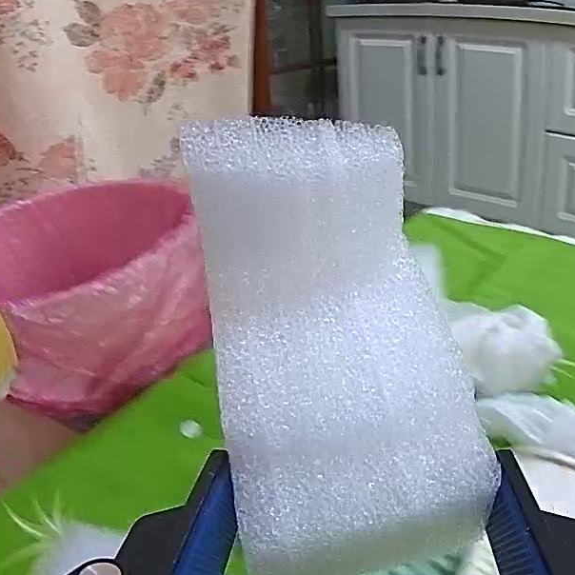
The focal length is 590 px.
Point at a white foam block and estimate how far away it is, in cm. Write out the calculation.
Position in the image: (332, 350)
Edge pixels: (215, 363), (448, 328)
Span in pixels = √((448 − 215)² + (363 − 328)²) = 236 px
True span ≈ 5.0 cm
Distance = focal length × true span ÷ span in pixels = 590 × 5.0 ÷ 236 = 12.5 cm
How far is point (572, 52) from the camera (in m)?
1.452
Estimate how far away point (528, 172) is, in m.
1.705
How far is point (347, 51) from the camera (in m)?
1.878
